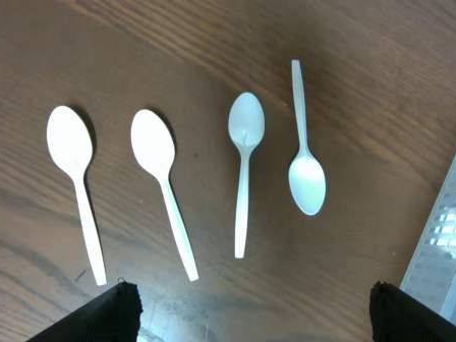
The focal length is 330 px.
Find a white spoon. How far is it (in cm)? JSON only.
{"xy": [245, 115], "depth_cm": 34.1}
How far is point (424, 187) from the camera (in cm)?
36.1
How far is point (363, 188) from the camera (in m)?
0.35
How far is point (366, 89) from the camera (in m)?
0.37
